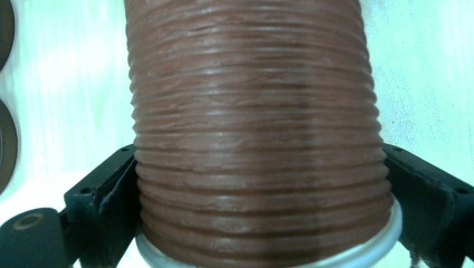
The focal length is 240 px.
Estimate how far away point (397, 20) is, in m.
0.146
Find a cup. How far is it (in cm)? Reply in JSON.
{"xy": [257, 112], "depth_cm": 5.2}
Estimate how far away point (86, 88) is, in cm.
18.9
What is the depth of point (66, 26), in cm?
19.4
